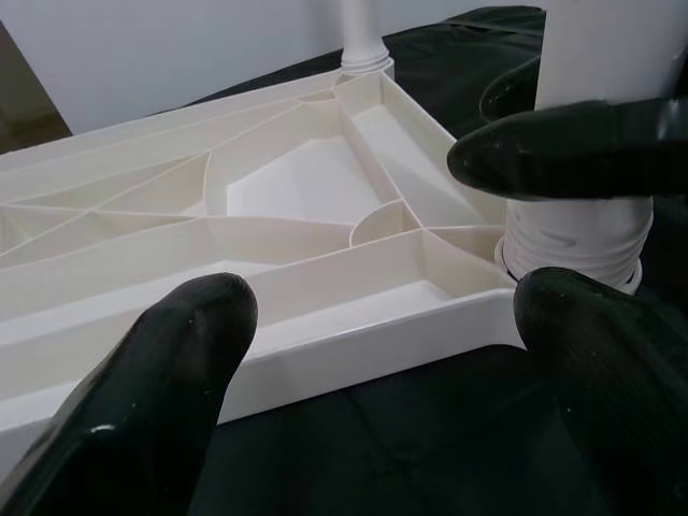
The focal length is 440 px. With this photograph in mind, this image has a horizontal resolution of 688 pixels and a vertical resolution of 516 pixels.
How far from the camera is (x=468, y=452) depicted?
166 mm

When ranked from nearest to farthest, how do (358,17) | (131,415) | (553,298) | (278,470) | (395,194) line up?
(131,415) → (553,298) → (278,470) → (395,194) → (358,17)

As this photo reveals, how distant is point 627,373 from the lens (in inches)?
2.52

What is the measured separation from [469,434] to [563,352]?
4.09 inches

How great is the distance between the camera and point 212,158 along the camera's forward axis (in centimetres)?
33.4

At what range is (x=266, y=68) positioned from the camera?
550 mm

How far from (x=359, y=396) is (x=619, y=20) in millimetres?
158

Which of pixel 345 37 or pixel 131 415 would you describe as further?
pixel 345 37

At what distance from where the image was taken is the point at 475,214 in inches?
9.75

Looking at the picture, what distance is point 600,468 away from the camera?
71 mm

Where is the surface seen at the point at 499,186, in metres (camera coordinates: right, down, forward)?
(0.049, -0.022, 0.139)

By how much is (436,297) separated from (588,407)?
14.3cm

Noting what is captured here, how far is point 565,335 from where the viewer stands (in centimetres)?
8.1

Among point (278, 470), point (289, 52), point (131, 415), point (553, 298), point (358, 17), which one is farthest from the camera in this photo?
point (289, 52)

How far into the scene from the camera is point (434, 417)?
0.178 metres

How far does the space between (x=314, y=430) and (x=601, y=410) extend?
133 mm

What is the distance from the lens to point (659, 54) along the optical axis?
111 mm

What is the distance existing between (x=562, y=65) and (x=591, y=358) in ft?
0.298

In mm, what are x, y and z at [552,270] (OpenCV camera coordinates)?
(44, 3, 93)

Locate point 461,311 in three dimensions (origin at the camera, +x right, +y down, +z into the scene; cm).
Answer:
(4.7, 2.2, 17.9)

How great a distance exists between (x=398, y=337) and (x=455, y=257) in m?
0.050

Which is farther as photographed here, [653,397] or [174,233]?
[174,233]
